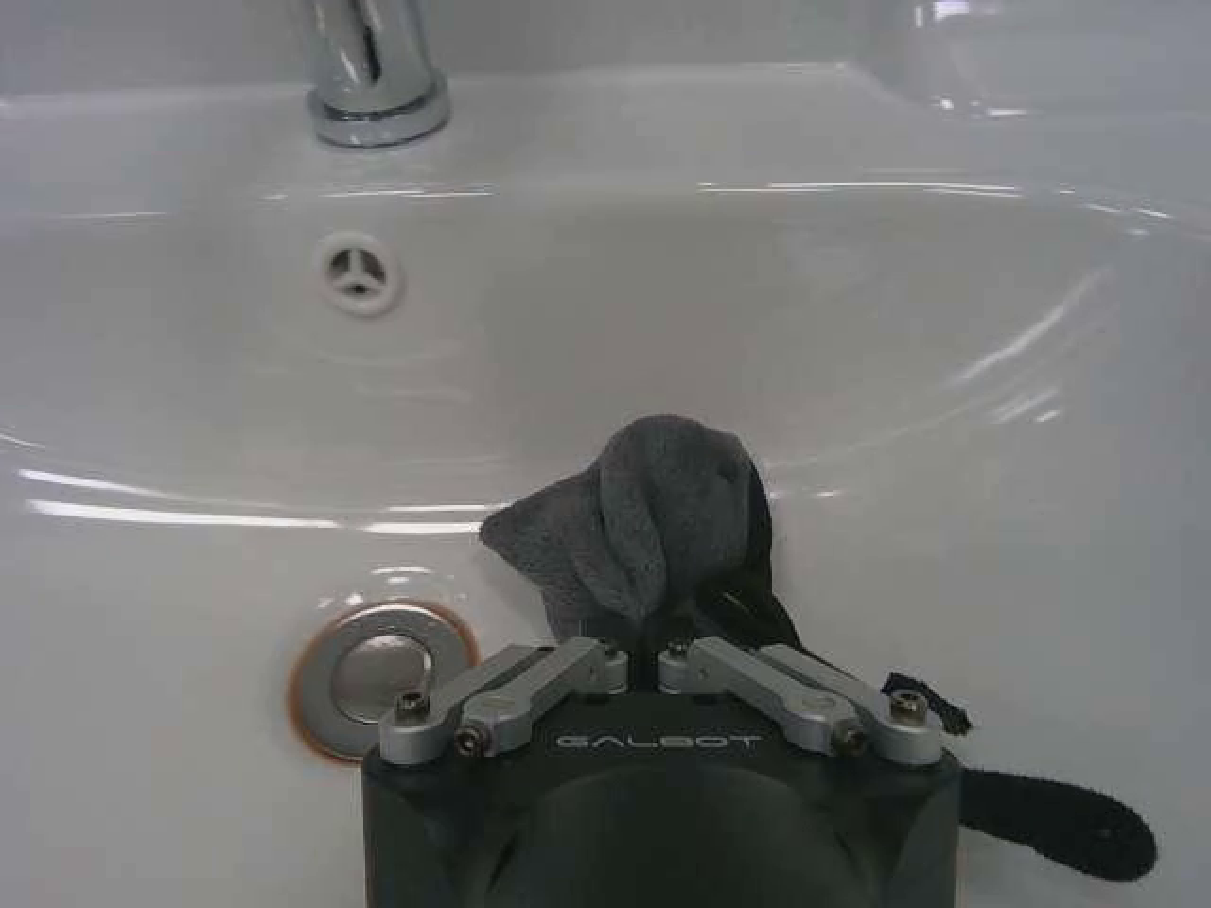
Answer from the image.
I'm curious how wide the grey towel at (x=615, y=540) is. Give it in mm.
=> Somewhere near 47 millimetres.
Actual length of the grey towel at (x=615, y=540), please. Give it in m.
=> Best guess, 0.08 metres.
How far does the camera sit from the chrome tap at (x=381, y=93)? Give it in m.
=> That's 0.25 metres.
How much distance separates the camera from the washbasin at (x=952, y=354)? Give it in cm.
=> The depth is 23 centimetres.
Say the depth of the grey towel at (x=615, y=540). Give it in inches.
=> Close to 8 inches.
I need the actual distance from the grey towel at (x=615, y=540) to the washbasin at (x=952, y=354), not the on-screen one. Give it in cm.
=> I get 12 centimetres.
